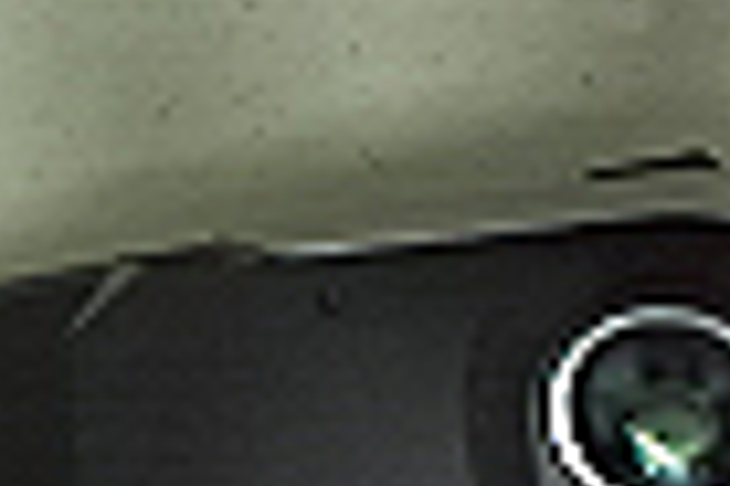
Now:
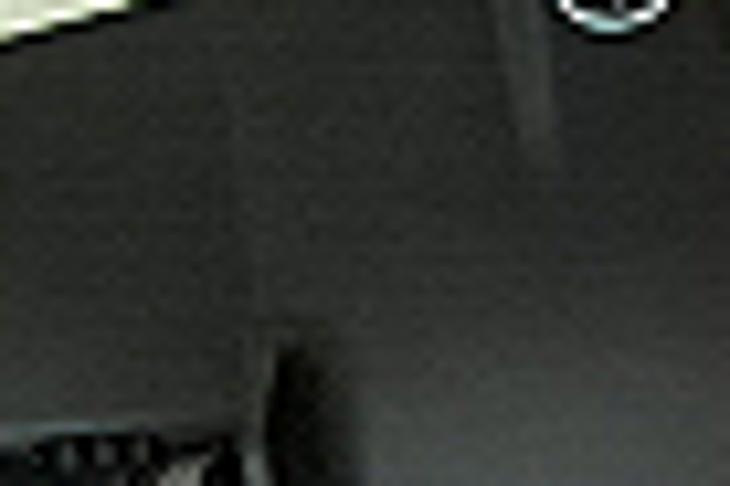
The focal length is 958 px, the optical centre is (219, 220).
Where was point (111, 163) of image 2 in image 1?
out of view
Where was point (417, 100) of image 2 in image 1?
out of view
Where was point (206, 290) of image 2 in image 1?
out of view
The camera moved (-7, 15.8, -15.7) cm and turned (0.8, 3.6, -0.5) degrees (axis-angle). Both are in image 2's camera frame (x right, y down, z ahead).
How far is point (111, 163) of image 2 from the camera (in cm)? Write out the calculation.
Match in image 1: out of view, so can't triangulate
Estimated depth: about 51.2 cm
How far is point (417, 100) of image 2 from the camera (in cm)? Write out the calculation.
Match in image 1: out of view, so can't triangulate
Estimated depth: about 42.1 cm
